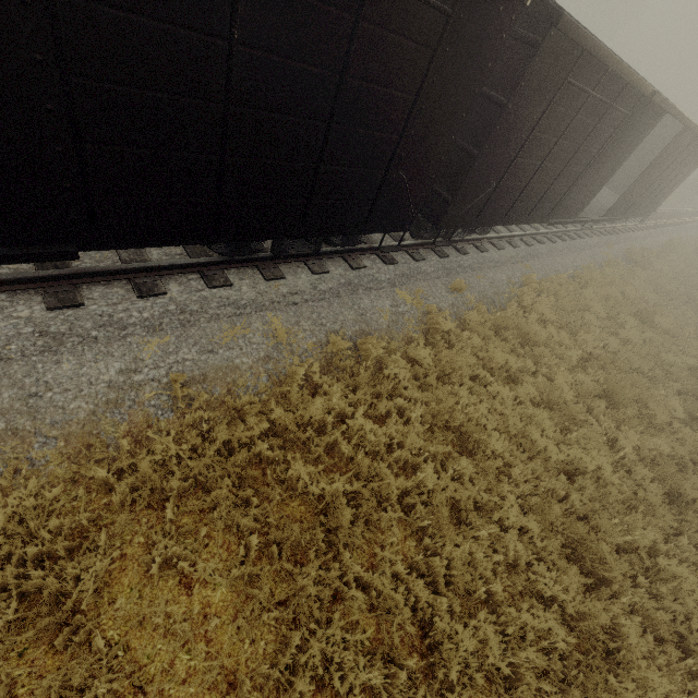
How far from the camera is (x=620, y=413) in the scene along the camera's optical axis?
7.61 metres

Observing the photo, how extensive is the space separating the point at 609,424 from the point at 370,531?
6.23 metres

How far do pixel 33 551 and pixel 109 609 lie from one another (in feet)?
3.00

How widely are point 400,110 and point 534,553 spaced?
6710mm

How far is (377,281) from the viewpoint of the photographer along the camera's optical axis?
25.4 ft

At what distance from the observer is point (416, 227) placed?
28.6 ft

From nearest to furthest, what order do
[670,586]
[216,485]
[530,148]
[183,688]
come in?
[183,688], [216,485], [670,586], [530,148]

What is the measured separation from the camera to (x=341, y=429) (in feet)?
17.3

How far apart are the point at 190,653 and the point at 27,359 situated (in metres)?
3.73

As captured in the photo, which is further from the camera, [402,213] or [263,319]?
[402,213]

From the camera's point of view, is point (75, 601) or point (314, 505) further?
point (314, 505)

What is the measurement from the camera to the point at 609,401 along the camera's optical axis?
844 centimetres

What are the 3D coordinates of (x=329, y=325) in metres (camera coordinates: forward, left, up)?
(6.39, 0.35, 0.43)

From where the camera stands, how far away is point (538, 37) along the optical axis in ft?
17.9

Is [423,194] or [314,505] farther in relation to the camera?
[423,194]

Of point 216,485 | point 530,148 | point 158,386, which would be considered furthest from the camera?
point 530,148

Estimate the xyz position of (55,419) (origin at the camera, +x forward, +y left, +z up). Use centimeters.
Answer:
(391, 330, -79)

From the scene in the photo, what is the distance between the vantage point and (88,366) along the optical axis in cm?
436

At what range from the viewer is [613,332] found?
11.1 m

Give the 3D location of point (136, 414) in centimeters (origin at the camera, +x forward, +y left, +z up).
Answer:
(436, 265, -82)

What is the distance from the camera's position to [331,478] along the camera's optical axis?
5027 millimetres

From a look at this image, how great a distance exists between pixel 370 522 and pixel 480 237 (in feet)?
30.4
